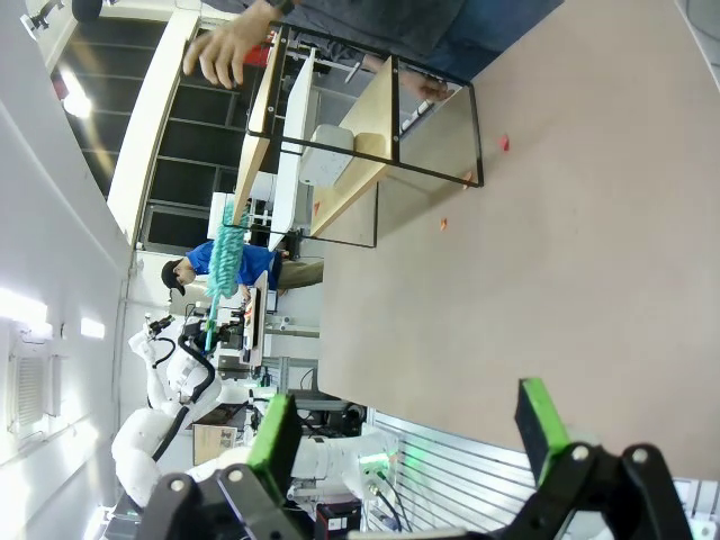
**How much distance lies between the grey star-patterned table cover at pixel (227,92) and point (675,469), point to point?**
grey star-patterned table cover not visible

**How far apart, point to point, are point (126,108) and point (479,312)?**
about 600.3 centimetres

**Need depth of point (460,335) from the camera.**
about 59.1 centimetres

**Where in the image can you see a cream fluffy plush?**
not found

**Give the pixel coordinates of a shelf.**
(371,125)

